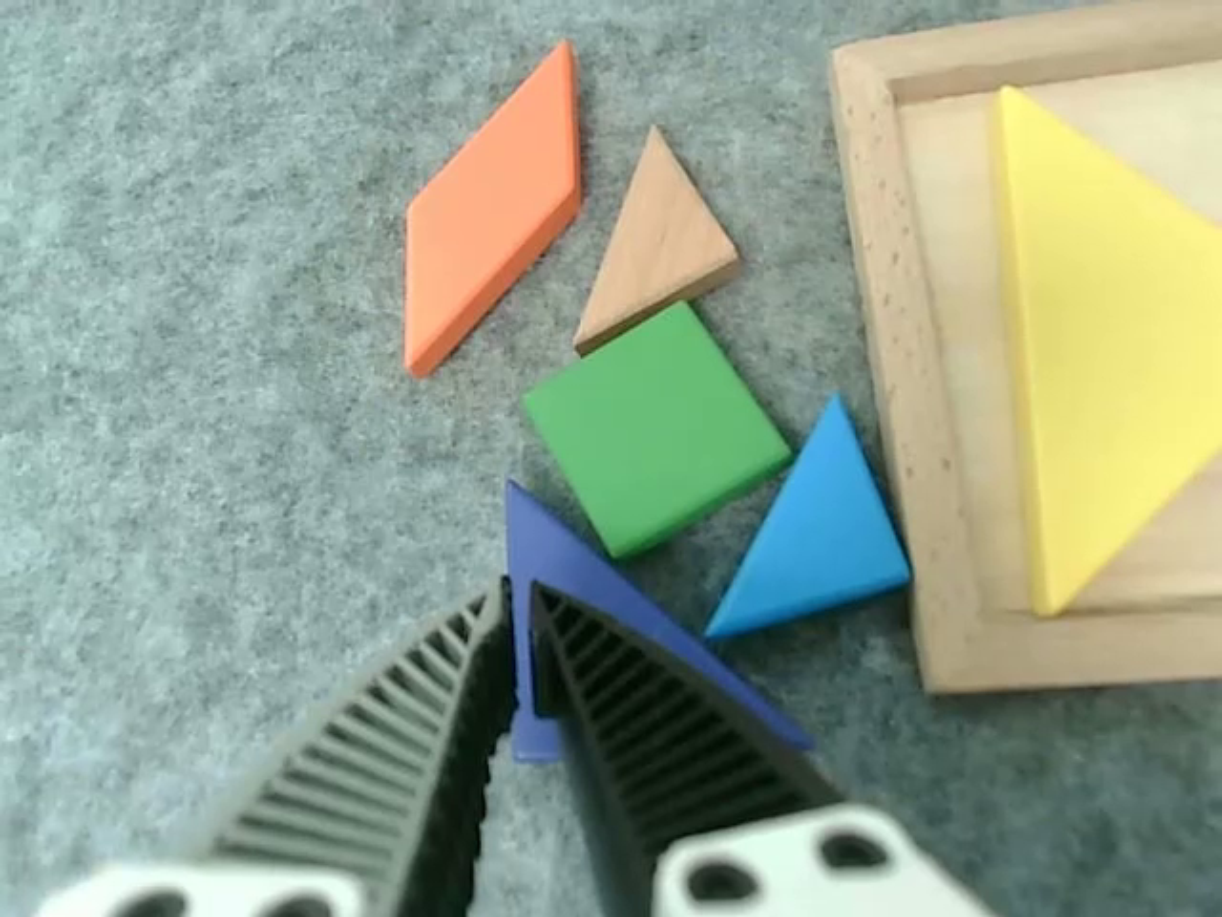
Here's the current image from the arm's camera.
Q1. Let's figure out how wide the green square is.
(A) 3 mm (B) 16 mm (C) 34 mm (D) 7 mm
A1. (C)

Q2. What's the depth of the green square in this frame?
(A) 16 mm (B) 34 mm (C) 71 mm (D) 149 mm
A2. (D)

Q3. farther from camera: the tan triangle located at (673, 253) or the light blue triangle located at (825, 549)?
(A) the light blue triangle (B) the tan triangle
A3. (B)

